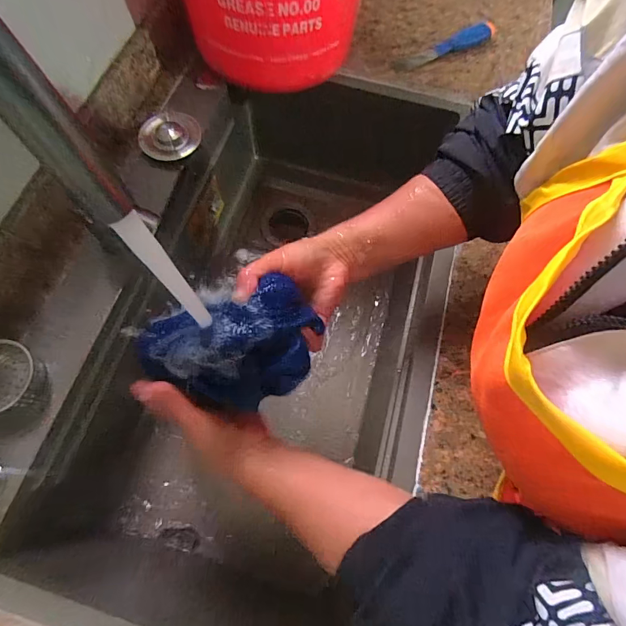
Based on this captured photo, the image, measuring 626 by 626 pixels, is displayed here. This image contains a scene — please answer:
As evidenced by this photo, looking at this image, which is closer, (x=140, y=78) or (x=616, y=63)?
(x=616, y=63)

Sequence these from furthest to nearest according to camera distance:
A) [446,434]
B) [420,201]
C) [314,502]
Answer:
[446,434] → [420,201] → [314,502]

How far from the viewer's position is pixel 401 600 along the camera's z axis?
225mm

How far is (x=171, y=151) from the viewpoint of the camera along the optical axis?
0.502 meters

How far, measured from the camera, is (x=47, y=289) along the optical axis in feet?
1.417

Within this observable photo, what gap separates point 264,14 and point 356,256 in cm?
33.8

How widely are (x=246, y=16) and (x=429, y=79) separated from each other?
295 mm

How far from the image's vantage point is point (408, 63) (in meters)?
0.592

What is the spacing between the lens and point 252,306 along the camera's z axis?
12.02 inches

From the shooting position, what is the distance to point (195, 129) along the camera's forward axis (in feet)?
1.690

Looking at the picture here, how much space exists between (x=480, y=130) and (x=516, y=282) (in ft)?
0.503

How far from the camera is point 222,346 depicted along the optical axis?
301 millimetres

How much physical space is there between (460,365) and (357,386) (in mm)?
211

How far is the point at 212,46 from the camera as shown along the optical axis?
511 millimetres

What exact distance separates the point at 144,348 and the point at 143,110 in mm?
402

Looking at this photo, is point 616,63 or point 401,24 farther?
point 401,24

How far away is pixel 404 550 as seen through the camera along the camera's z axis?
241 millimetres

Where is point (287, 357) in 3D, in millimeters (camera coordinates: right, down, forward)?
(-22, 37, 318)

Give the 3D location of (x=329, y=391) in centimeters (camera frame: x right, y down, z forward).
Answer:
(2.6, 12.4, 61.0)

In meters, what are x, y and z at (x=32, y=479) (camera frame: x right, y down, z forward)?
(-0.291, 0.172, 0.389)

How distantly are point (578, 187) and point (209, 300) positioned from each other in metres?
0.266

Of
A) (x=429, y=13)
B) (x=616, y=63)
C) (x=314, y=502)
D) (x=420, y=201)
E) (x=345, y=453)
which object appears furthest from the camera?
(x=429, y=13)

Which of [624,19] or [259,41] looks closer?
[624,19]
